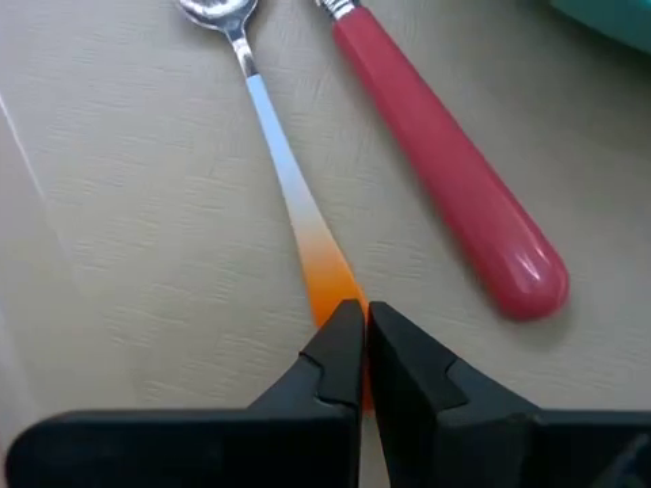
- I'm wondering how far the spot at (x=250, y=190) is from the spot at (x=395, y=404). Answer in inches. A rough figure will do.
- They're about 3 inches apart.
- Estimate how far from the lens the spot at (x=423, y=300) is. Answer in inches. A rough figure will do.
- Around 4 inches.
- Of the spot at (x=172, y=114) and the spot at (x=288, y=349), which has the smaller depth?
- That's the spot at (x=288, y=349).
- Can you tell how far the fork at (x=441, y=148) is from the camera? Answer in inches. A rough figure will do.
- That's 4 inches.
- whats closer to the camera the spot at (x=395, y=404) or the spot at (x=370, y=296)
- The nearer one is the spot at (x=395, y=404).
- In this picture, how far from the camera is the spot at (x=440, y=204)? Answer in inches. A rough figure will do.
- 4 inches.
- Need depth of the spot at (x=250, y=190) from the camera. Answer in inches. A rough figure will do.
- Its depth is about 5 inches.
